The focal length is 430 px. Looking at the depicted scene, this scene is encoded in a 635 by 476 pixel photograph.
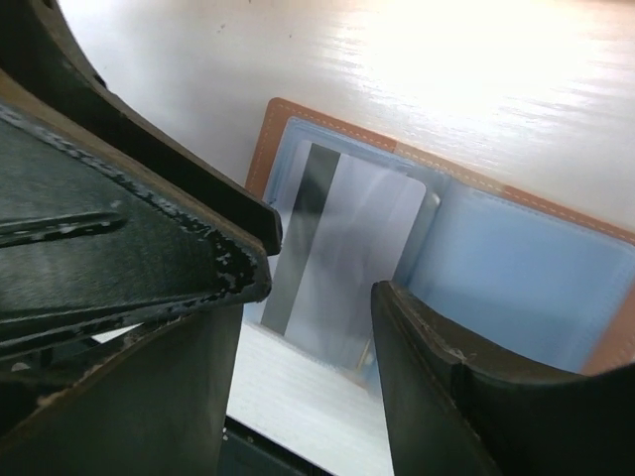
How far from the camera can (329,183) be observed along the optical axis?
18.1 cm

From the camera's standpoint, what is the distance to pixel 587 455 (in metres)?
0.041

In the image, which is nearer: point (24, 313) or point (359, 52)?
point (24, 313)

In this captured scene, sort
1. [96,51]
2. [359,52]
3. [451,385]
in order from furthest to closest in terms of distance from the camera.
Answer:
[96,51]
[359,52]
[451,385]

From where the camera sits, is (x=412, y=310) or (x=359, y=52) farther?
(x=359, y=52)

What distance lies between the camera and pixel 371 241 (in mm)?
177

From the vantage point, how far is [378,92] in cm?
16.8

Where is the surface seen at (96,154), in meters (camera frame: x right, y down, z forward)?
(-0.047, -0.018, 0.091)

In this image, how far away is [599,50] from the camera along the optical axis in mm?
134

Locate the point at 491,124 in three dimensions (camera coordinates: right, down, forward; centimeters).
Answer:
(6.2, -4.0, 15.2)

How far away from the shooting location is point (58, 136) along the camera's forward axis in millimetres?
87

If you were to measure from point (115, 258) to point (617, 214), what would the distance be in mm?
151

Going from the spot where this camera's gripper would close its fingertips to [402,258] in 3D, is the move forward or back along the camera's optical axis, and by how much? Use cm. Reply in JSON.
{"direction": "forward", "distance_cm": 2.2}

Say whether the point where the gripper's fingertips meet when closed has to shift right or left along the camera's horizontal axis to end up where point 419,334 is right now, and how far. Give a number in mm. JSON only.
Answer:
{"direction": "right", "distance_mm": 26}

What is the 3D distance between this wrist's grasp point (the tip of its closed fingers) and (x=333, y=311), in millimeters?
46

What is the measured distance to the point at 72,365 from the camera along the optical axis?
0.071 meters

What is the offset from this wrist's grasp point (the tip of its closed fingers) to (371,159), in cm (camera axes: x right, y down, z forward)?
(2.6, -4.9, 2.3)

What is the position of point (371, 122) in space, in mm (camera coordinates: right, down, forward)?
(22, -46, 171)

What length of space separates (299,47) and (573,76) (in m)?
0.104

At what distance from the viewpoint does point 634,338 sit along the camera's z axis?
143mm

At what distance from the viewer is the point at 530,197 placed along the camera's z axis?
0.490 feet

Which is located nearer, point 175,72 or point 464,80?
point 464,80

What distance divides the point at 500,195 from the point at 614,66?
0.051 meters

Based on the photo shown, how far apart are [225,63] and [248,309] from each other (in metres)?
0.118

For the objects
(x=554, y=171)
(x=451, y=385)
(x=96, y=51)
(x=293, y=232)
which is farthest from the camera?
(x=96, y=51)

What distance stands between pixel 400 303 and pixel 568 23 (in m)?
0.107

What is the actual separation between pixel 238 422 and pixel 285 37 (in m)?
0.198
